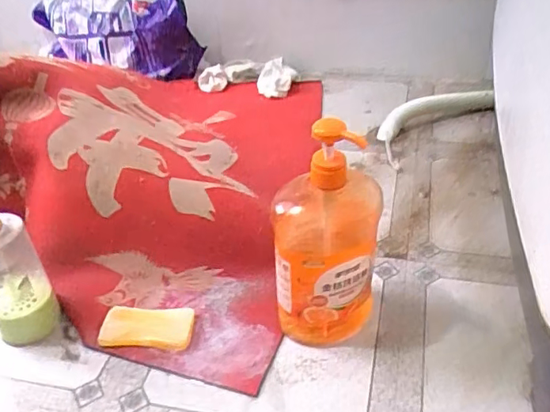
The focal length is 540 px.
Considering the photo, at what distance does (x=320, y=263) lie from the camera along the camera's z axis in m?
0.55

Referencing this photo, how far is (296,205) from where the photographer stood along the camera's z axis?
0.56 meters

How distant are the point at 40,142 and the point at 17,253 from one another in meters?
0.20

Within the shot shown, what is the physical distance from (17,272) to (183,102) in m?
0.57

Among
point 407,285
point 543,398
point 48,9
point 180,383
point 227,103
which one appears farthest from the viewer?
point 48,9

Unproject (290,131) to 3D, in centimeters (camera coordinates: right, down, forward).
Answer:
(3.3, -16.1, 116.6)

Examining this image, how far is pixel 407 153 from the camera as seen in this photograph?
942 mm

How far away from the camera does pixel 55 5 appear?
130.0 cm

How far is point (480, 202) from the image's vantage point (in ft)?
2.76

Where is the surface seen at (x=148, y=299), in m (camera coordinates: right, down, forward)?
(-0.165, 0.122, 0.713)

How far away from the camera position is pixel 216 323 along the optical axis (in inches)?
26.46

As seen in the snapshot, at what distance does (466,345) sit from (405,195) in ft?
0.94

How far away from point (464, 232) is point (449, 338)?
0.20 m

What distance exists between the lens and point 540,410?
1.765 feet

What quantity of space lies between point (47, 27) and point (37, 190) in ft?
2.34

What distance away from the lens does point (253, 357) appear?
62.7cm

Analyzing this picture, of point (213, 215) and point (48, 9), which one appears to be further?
point (48, 9)

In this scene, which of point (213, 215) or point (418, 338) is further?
point (213, 215)

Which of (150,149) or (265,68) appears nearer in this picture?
(150,149)

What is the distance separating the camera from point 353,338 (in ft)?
2.10

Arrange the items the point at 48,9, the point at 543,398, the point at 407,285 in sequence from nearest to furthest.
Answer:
1. the point at 543,398
2. the point at 407,285
3. the point at 48,9

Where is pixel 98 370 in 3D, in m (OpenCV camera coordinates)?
(-0.203, 0.190, 0.634)

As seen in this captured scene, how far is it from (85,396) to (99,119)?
381mm
